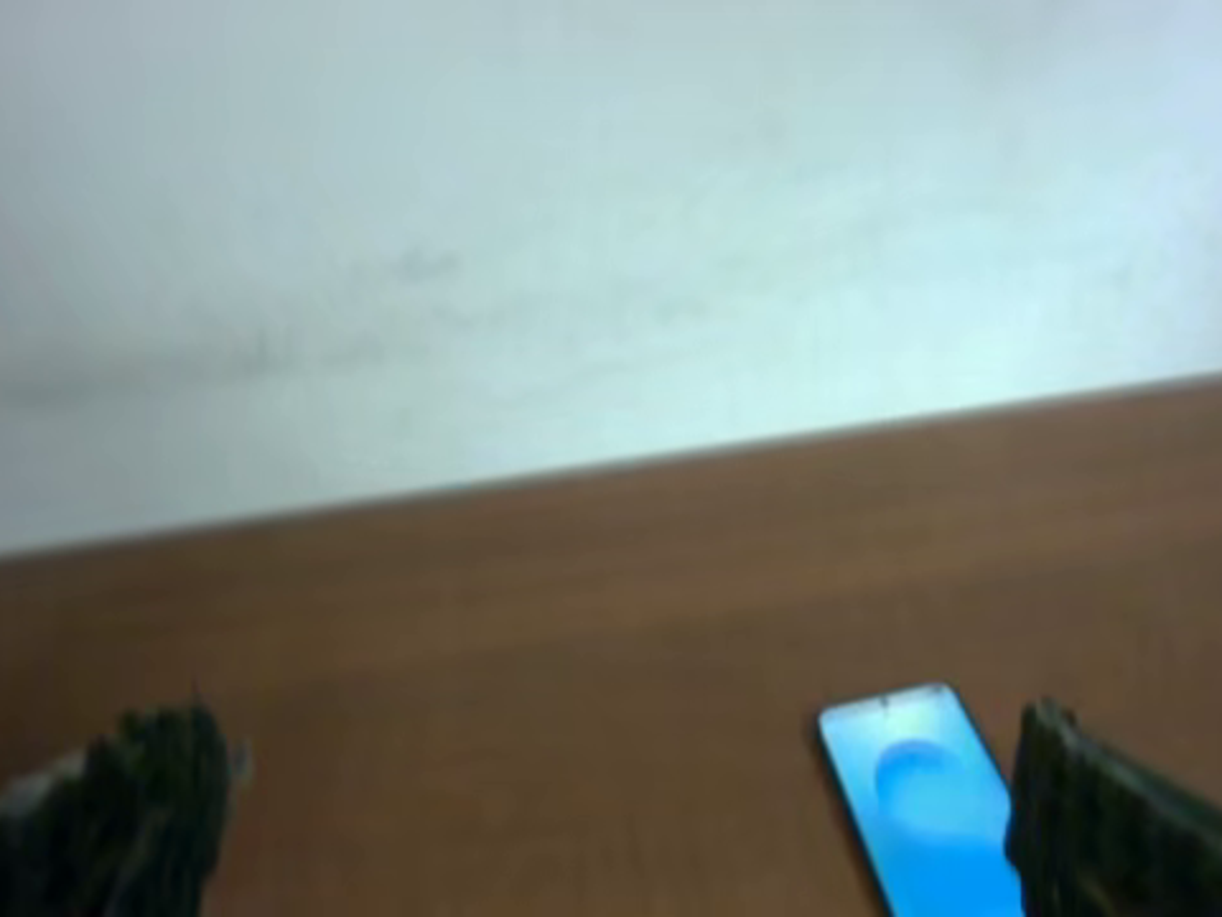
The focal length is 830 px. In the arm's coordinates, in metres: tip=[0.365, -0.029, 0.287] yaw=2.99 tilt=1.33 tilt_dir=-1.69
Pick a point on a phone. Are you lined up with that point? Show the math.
Phone: at (920, 778)
Spot straight below the gripper: below the picture
Gap right in the picture ~ 0.104 m
Gap up in the picture ~ 0.149 m
Picture right, in the arm's axes = (cos(yaw), sin(yaw)) = (cos(2.99), sin(2.99)) = (-0.989, 0.151)
Picture up, in the arm's axes = (-sin(yaw), cos(yaw)) = (-0.151, -0.989)
Move = gap right * picture right + gap up * picture up = 0.104 * (-0.989, 0.151) + 0.149 * (-0.151, -0.989) = (-0.125, -0.132) m
New position = tip + move = (0.365, -0.029) + (-0.125, -0.132) = (0.240, -0.161) m
Distance to move = sqrt((-0.125)**2 + (-0.132)**2) = 0.182 m
Lined up (within 0.02 m)? 0.182 >= 0.02, so no
